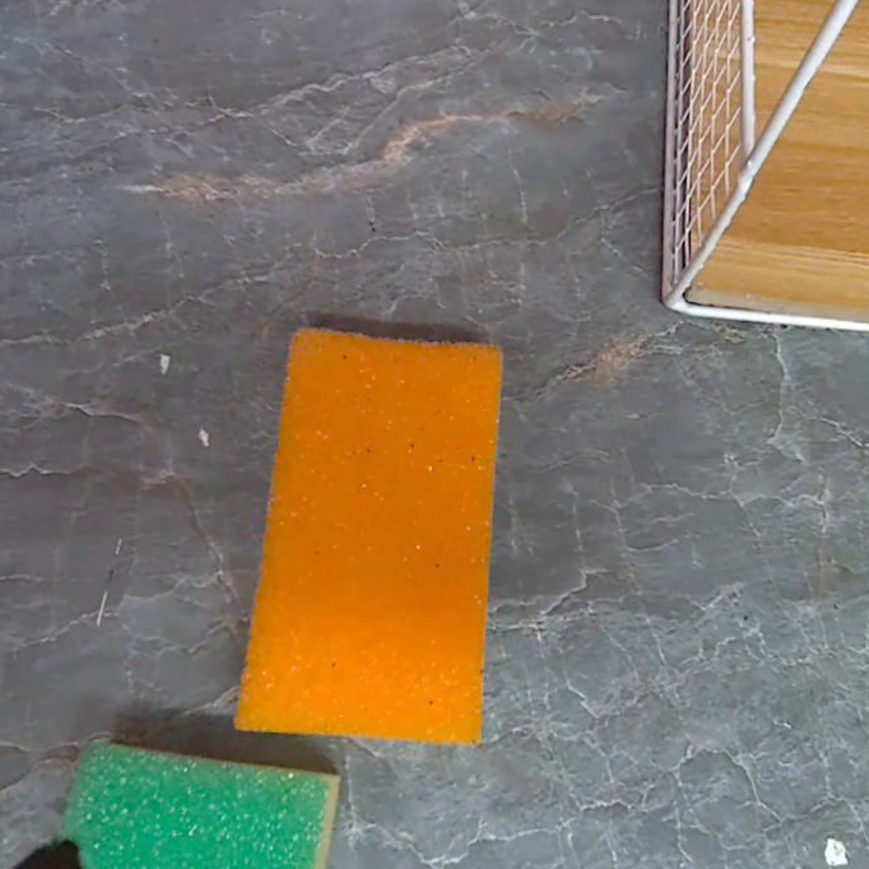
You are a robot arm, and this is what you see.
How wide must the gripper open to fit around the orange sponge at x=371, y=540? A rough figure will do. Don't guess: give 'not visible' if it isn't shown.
68mm
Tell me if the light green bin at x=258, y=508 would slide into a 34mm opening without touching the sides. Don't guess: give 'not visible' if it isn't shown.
not visible
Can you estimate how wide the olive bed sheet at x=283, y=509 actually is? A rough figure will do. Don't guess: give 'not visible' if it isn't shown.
not visible
